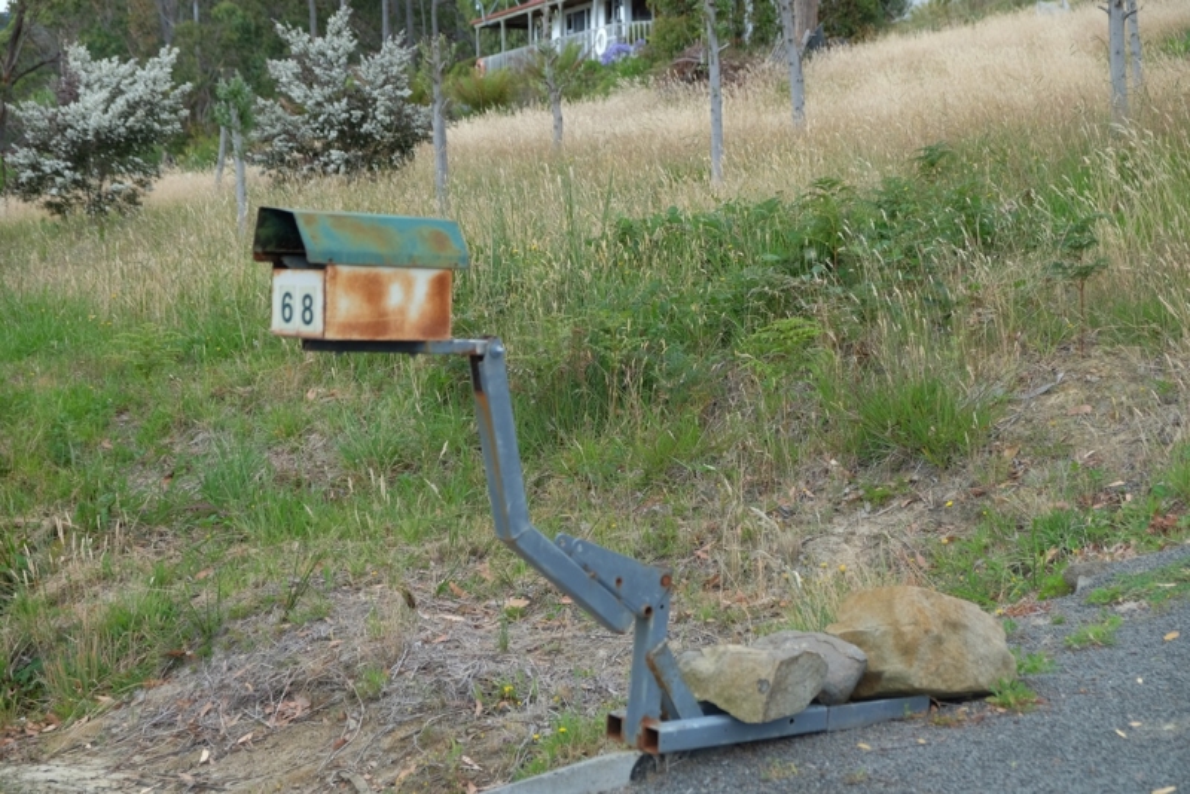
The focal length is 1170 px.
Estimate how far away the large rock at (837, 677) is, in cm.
372.1
